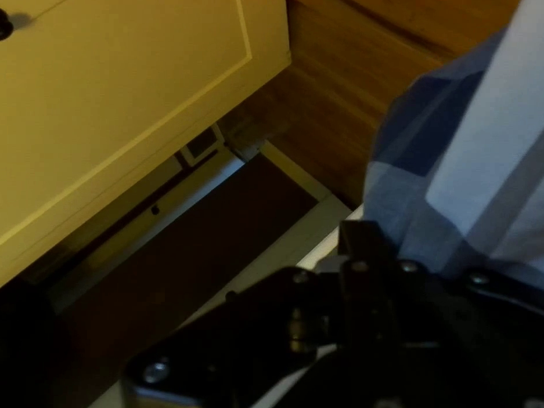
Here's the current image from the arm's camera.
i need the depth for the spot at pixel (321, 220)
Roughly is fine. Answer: Approx. 290 cm.
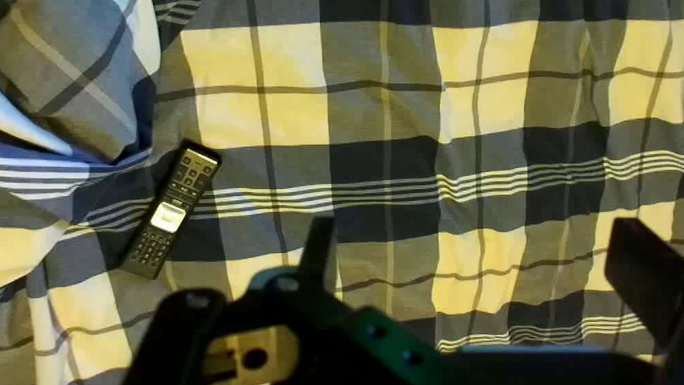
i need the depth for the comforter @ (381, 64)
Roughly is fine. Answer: Approx. 62 cm.
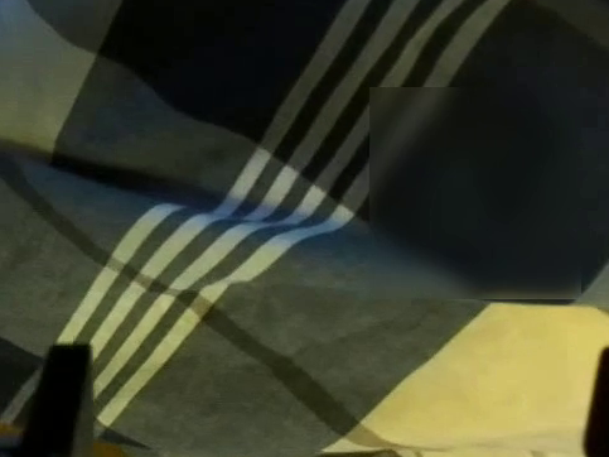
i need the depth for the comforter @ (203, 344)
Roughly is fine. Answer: Approx. 31 cm.
